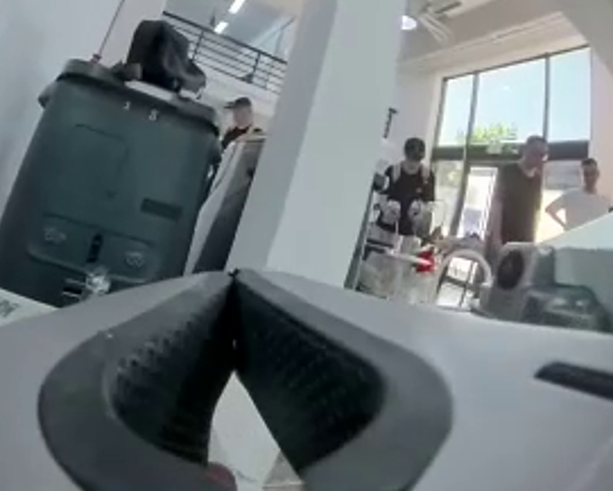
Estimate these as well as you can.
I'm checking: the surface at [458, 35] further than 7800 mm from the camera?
No

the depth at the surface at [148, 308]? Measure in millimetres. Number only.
88

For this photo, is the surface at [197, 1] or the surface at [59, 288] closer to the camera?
surface at [59, 288]

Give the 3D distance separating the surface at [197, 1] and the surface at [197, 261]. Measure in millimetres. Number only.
5406

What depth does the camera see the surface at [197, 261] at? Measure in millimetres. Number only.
1404

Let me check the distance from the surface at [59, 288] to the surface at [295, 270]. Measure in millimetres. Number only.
623

